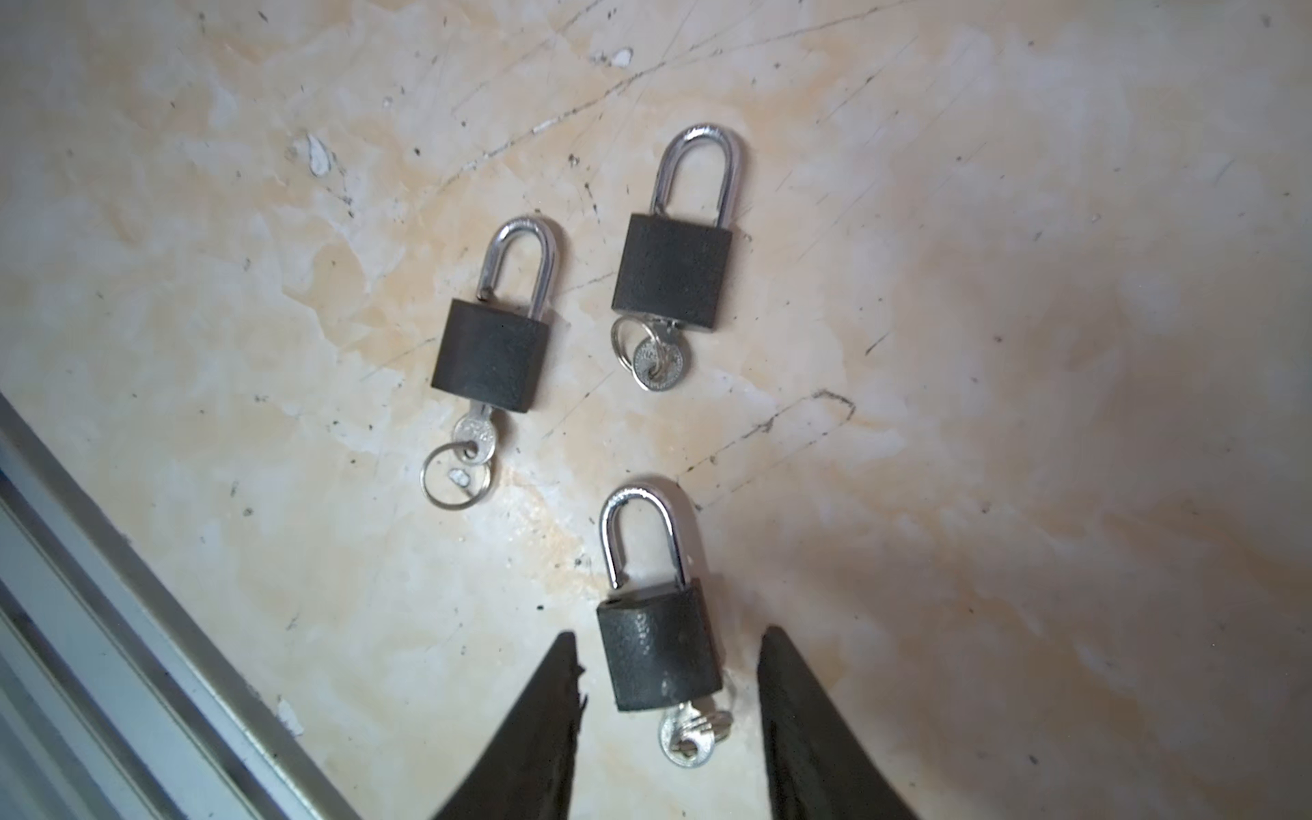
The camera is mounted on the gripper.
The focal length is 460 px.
Q: Any idea how wide the dark padlock @ x=676, y=254 is? Round it.
A: about 3 centimeters
Q: Please estimate the real-world length of the dark padlock @ x=676, y=254, taking its longest visible dimension. Round it.
A: about 6 centimeters
